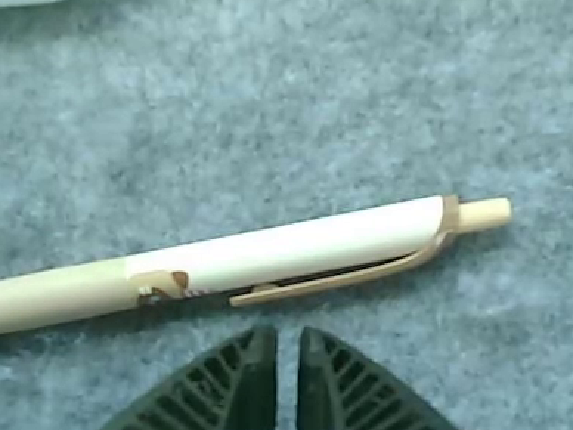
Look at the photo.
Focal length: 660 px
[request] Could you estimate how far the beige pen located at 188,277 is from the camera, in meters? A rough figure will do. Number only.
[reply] 0.13
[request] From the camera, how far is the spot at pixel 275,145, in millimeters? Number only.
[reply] 144
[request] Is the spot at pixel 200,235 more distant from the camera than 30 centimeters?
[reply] nope
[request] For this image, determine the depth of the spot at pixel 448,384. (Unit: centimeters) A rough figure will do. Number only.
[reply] 13
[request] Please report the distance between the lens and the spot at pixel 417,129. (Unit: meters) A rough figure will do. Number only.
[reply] 0.14
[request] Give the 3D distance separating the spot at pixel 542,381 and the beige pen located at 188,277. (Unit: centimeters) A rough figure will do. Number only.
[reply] 7
